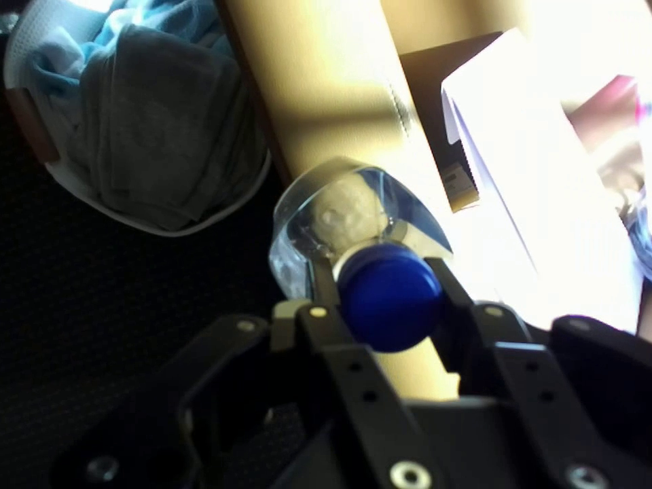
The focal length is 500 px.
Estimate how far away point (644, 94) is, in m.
0.50
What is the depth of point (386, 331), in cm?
15.2
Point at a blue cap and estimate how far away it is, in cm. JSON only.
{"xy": [391, 293], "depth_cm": 15.0}
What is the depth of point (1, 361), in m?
0.98
